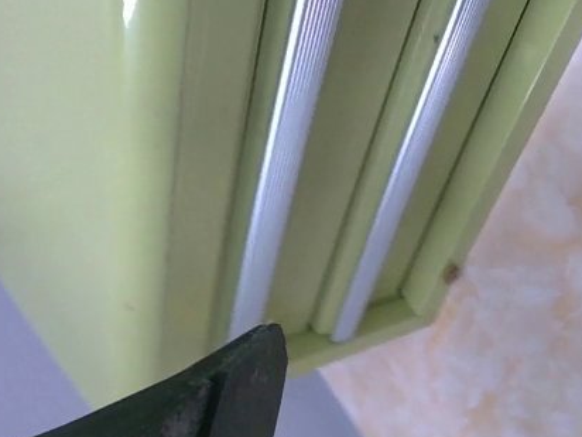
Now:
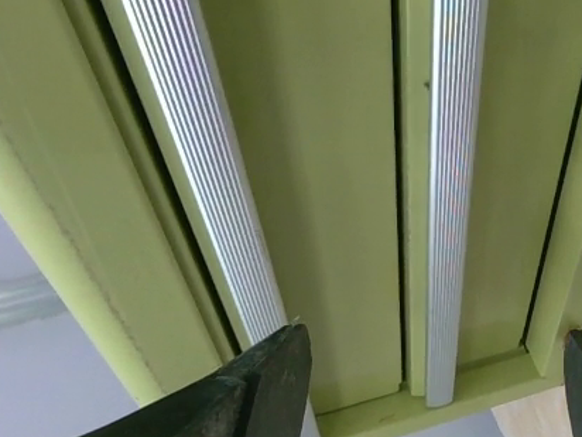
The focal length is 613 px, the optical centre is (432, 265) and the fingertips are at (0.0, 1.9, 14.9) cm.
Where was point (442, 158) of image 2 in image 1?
[423, 115]
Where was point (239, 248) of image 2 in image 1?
[275, 171]
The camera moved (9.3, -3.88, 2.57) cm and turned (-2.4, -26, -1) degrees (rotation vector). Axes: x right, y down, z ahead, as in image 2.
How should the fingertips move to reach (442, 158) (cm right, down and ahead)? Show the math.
Same point in image 1: (423, 115)
Lens distortion: small
With the camera's turn undone = (423, 115) rotated by (2.4, 26, 1) degrees = (725, 72)
Shift in x = 725 − 442 = 283 px
Pixels from centre = 725 − 432 = 293 px
Depth = (focal length × move right − pixels from centre × move ahead) / shift = (613 × 9.3 − 293 × 2.57) / 283 = (5700.9 − 753.01) / 283 = 4947.89 / 283 = 17.5 cm
Right of the camera = (x − centre x) × depth / focal length = (442 − 432) × 17.5 / 613 = 0.3 cm
Down from the camera = (y − centre y) × depth / focal length = (158 − 265) × 17.5 / 613 = -3.1 cm
Offset = (right, down, depth) − fingertips = (0.3, -3.1, 17.5) − (0.0, 1.9, 14.9) = (0.3, -5.0, 2.6) cm
If I closed now, would that point be between the fingertips? no
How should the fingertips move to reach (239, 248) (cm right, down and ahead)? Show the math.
Same point in image 1: (275, 171)
Lens distortion: small
With the camera's turn undone = (275, 171) rotated by (2.4, 26, 1) degrees = (560, 145)
Shift in x = 560 − 239 = 321 px
Pixels from centre = 560 − 432 = 128 px
Depth = (focal length × move right − pixels from centre × move ahead) / shift = (613 × 9.3 − 128 × 2.57) / 321 = (5700.9 − 328.96) / 321 = 5371.94 / 321 = 16.7 cm
Right of the camera = (x − centre x) × depth / focal length = (239 − 432) × 16.7 / 613 = -5.3 cm
Down from the camera = (y − centre y) × depth / focal length = (248 − 265) × 16.7 / 613 = -0.5 cm
Offset = (right, down, depth) − fingertips = (-5.3, -0.5, 16.7) − (0.0, 1.9, 14.9) = (-5.3, -2.4, 1.8) cm
If I closed now, would that point be between the fingertips? no
